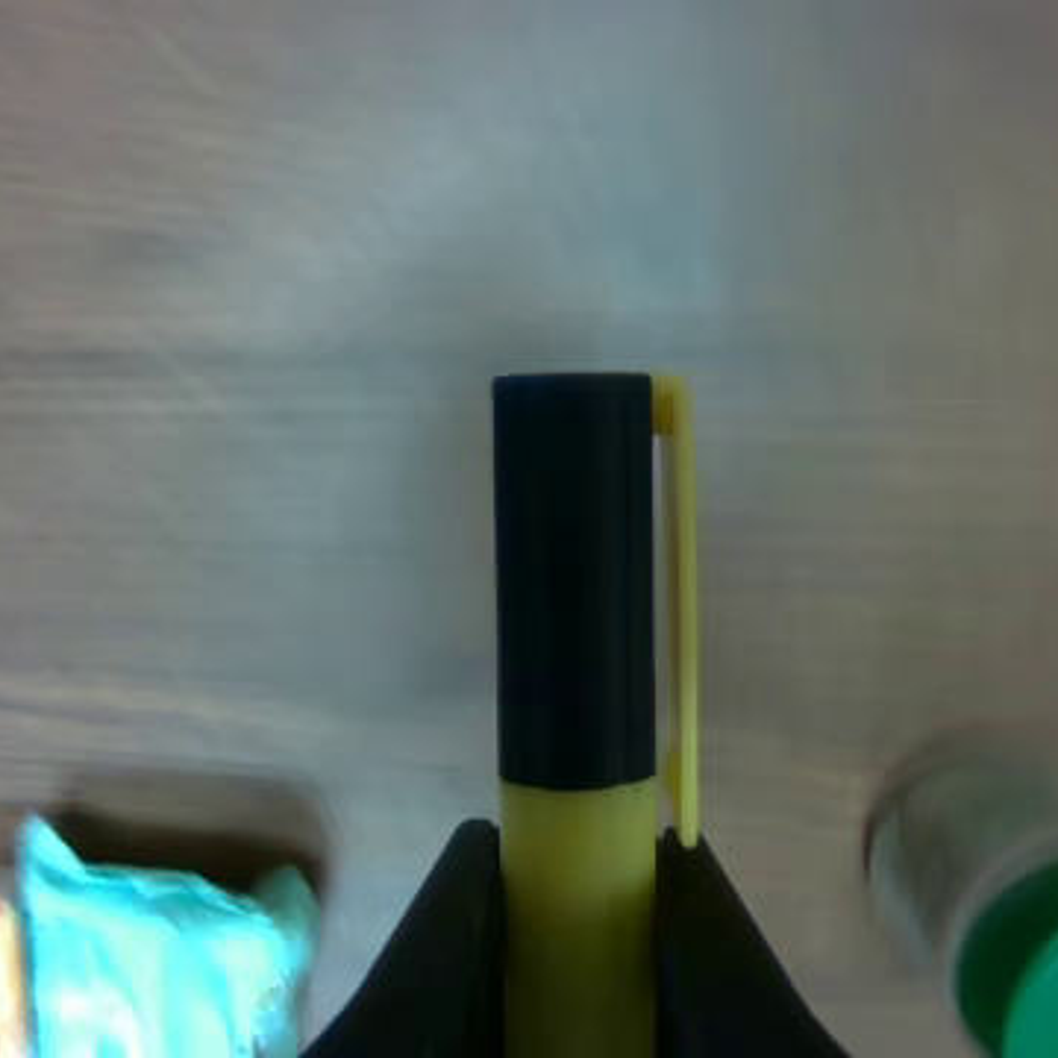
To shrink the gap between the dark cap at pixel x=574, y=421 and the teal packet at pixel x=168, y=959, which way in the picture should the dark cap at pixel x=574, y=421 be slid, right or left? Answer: left
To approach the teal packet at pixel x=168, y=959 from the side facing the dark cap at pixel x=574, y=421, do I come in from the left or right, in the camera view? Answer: right
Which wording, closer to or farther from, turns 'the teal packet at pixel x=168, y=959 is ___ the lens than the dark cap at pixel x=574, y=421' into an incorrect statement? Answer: closer to
